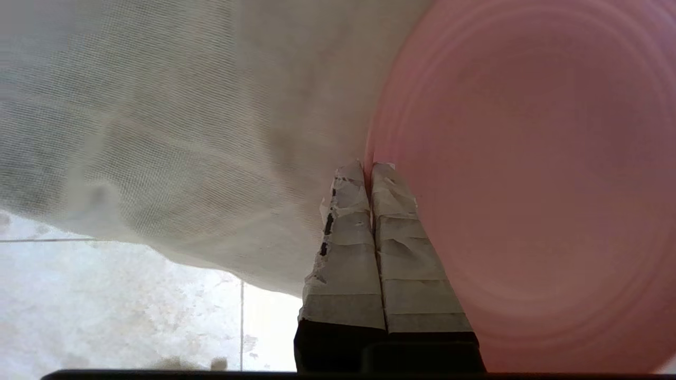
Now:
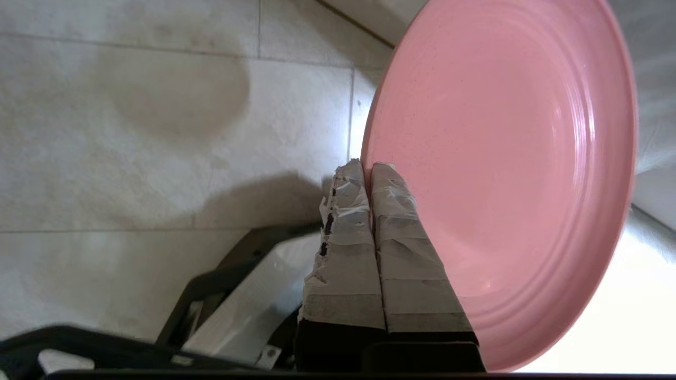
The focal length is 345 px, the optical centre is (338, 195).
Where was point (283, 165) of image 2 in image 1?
[160, 354]
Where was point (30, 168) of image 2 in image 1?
out of view
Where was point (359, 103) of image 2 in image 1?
hidden
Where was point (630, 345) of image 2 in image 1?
out of view
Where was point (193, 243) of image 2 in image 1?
out of view
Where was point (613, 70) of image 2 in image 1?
out of view
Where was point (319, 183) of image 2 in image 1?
[207, 368]
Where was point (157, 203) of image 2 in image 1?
out of view
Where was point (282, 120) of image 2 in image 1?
[158, 304]
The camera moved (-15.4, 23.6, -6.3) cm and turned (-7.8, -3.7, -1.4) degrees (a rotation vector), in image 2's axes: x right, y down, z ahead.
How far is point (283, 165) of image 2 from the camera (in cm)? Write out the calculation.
Same point in image 1: (160, 354)
Lens distortion: small
Corrected for the turn = (160, 354) rotated by (7.8, 3.7, 1.4) degrees = (192, 293)
Parallax in y = 293 − 165 = 128 px
Pixels from centre = 293 − 195 = 98 px
Depth = (focal length × move down − pixels from centre × move ahead) / parallax = (345 × 23.6 − 98 × (-6.3)) / 128 = (8142 − (-617.4)) / 128 = 8759.4 / 128 = 68.4 cm
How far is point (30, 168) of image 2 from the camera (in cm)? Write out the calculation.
Same point in image 1: out of view, so can't triangulate
Estimated depth ≈ 58.3 cm
